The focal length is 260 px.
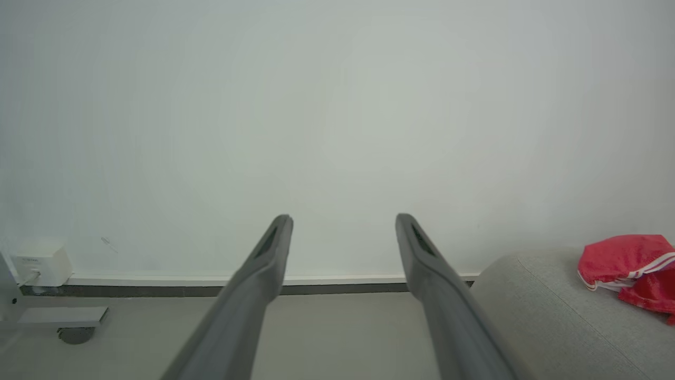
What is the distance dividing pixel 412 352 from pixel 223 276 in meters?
0.547

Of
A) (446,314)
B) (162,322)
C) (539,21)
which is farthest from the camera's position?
(162,322)

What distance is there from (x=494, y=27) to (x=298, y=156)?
20.34 inches

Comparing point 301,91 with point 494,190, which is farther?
point 494,190

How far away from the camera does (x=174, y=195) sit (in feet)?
1.911

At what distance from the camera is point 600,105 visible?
66.7 cm

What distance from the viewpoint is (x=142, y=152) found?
531 mm

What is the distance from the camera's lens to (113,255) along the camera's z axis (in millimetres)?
618

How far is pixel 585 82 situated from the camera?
0.632 m

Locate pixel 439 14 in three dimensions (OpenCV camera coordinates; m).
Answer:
(0.207, -0.384, 0.514)

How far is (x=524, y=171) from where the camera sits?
28.59 inches

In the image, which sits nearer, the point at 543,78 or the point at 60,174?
the point at 60,174

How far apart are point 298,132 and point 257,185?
0.522ft

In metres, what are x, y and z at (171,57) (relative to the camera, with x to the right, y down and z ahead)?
(-0.313, -0.272, 0.470)

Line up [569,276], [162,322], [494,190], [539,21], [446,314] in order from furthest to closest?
[494,190] > [162,322] > [539,21] > [569,276] > [446,314]

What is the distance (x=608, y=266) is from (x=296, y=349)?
0.658m

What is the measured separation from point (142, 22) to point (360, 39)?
40.2 centimetres

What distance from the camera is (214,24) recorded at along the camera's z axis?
1.508ft

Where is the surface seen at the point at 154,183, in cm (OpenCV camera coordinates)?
(-41.0, -4.0, 56.4)

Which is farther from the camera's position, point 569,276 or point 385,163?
point 385,163

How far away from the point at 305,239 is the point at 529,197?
0.688m

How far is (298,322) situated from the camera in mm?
699

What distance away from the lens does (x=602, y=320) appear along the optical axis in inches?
15.39
